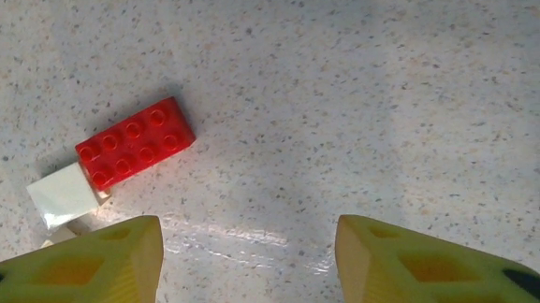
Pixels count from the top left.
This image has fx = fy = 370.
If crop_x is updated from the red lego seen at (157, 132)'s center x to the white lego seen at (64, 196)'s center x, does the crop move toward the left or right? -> Left.
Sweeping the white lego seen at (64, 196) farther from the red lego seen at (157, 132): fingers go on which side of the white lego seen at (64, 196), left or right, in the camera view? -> Right.
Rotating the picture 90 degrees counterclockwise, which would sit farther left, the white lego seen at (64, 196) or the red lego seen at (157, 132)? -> The red lego.
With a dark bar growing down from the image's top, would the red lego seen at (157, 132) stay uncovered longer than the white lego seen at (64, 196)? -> No.
